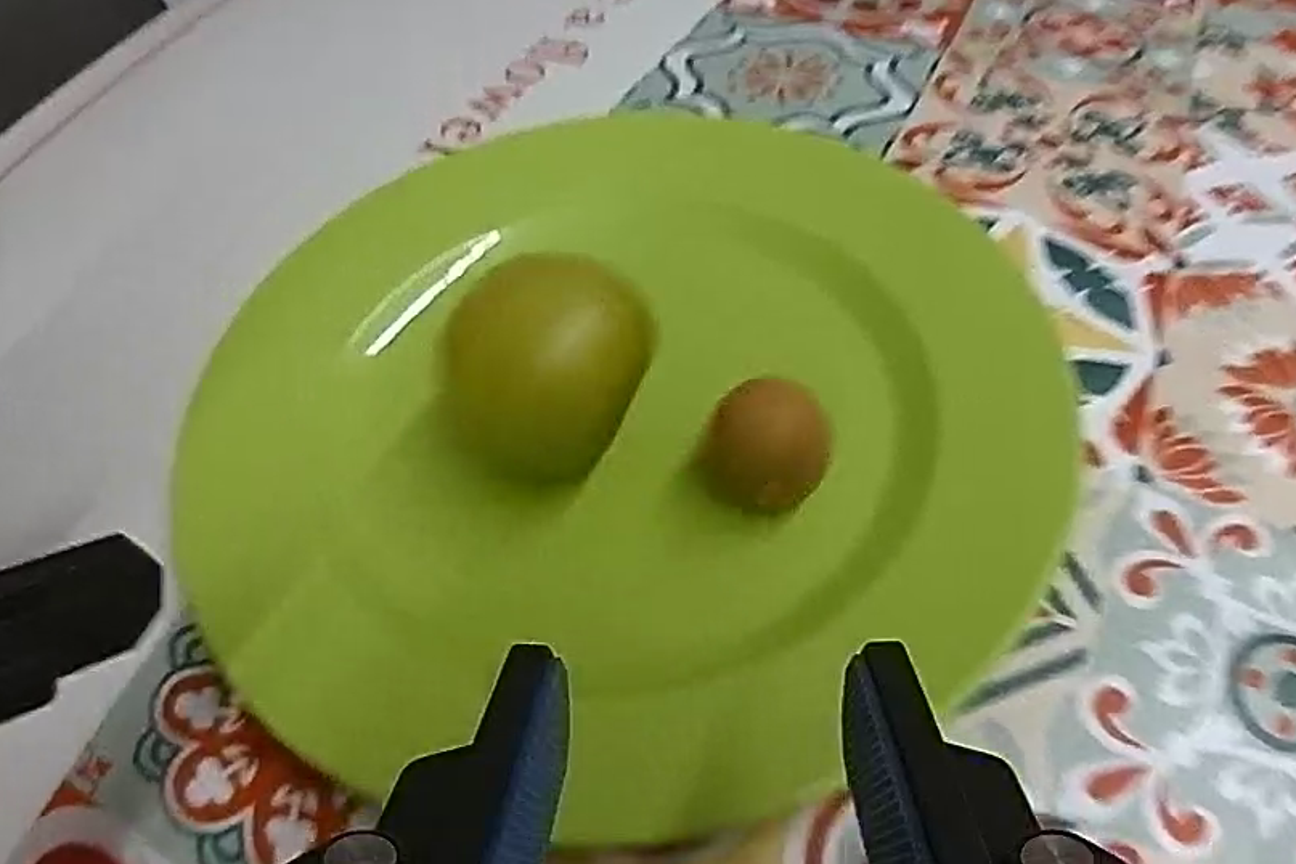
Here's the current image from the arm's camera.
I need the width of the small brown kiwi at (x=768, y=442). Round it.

3cm

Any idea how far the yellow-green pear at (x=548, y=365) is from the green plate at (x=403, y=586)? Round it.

6cm

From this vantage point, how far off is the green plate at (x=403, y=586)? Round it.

21cm

